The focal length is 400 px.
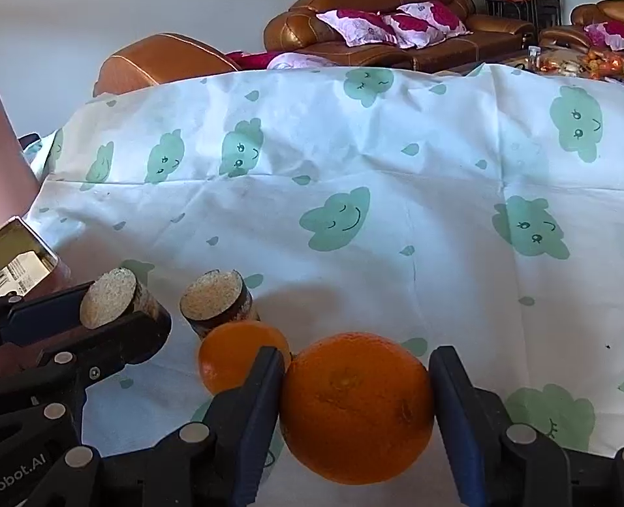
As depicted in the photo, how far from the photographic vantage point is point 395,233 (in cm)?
23.4

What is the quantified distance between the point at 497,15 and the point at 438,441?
4237 mm

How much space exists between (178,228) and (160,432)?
161 mm

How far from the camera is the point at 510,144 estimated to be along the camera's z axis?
26.7 centimetres

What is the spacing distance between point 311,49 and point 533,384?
2.363m

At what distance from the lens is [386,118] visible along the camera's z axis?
0.300 meters

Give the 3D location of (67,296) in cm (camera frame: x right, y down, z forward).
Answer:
(-11.2, 1.9, 15.7)

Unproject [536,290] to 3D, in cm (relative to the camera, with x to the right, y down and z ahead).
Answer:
(11.2, 1.9, 17.8)

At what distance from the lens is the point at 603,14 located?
235.7 cm

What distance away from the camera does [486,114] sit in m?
0.271

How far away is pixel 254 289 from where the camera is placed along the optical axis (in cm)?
22.2

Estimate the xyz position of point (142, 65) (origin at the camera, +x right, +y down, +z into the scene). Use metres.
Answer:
(-0.596, -0.637, 1.182)

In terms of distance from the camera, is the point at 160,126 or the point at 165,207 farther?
the point at 160,126

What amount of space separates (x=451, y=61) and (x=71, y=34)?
91.83 inches

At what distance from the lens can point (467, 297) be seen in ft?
0.599

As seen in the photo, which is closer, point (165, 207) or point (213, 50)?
point (165, 207)

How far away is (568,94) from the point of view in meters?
0.250

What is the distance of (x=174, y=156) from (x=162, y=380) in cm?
25.9

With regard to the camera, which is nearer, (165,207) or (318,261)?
(318,261)

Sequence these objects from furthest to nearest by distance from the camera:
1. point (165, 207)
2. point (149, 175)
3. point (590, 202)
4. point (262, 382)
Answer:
1. point (149, 175)
2. point (165, 207)
3. point (590, 202)
4. point (262, 382)

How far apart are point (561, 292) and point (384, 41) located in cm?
237.6

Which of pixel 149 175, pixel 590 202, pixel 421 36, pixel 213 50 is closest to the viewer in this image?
pixel 590 202

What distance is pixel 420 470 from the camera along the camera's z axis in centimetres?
12.6
